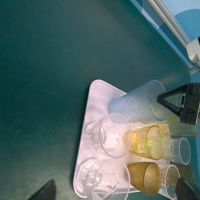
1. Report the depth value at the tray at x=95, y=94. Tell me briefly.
From where the picture was taken, the tray at x=95, y=94 is about 12 inches away.
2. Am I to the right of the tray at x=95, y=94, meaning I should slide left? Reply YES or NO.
YES.
